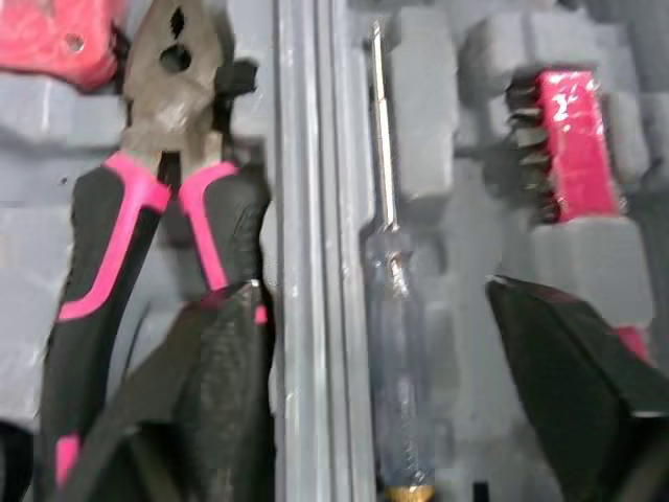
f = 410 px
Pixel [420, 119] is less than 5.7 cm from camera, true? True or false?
False.
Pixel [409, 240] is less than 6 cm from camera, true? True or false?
False.
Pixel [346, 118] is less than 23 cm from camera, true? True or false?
True.
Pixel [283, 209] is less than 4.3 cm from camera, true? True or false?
False.
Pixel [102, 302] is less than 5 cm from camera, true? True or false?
False.
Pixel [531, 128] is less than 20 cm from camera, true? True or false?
True.
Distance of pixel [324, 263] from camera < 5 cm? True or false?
False.
